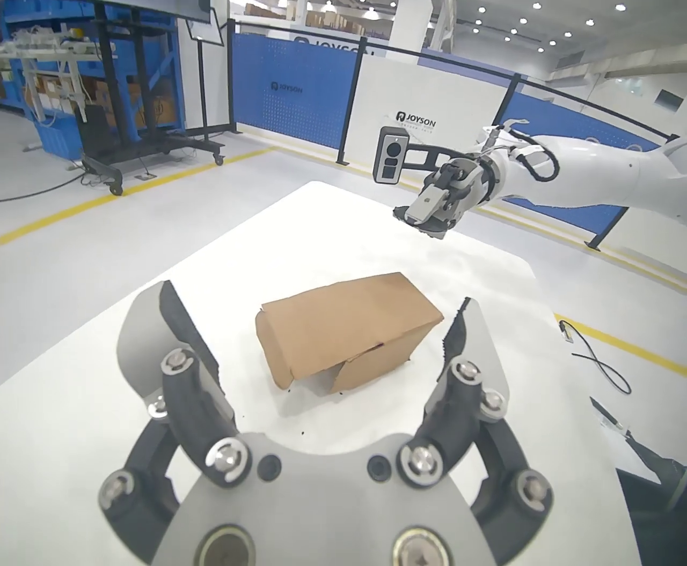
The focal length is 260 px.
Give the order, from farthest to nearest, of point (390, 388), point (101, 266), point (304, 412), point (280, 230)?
point (101, 266)
point (280, 230)
point (390, 388)
point (304, 412)

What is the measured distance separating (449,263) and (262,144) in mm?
3228

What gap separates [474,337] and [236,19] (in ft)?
14.05

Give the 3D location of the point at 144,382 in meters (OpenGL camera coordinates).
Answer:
(-0.056, -0.029, -0.076)

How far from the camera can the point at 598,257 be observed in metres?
2.27

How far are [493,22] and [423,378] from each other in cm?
664.8

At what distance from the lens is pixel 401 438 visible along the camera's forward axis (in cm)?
6.2

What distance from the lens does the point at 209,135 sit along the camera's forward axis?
296.4cm

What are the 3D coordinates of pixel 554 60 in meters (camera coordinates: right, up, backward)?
(3.948, 3.969, -3.971)

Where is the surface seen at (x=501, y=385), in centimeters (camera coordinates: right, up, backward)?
(5.5, -3.1, -7.9)

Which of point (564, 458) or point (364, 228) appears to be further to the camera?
point (364, 228)

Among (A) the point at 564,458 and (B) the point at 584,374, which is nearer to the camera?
(A) the point at 564,458

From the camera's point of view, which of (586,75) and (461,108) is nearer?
(461,108)

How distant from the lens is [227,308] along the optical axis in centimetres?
31.2

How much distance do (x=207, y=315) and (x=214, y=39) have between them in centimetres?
302.2

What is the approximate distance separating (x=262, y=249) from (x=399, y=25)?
4724 millimetres

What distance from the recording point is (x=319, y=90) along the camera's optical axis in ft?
8.68

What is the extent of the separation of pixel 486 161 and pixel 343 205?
1.165ft

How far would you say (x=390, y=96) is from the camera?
2430 mm

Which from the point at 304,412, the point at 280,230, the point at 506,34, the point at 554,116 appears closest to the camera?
the point at 304,412

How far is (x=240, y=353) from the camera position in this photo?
271 millimetres

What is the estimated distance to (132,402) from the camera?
0.692 feet

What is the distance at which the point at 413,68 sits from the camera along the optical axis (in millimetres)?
2244
